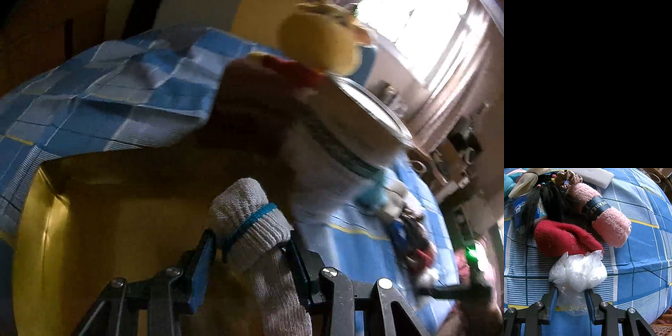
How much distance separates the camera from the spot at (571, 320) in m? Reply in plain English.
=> The spot at (571, 320) sits 0.111 m from the camera.
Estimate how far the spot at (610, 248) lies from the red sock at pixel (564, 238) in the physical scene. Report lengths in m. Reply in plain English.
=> Between the red sock at pixel (564, 238) and the spot at (610, 248), the distance is 0.083 m.
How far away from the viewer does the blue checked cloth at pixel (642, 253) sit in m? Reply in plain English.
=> The distance from the camera to the blue checked cloth at pixel (642, 253) is 0.166 m.
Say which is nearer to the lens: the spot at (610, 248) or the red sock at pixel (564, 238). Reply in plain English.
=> For the spot at (610, 248) versus the red sock at pixel (564, 238), closer to the camera is the red sock at pixel (564, 238).
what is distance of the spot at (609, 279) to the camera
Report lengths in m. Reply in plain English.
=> The camera is separated from the spot at (609, 279) by 0.139 m.
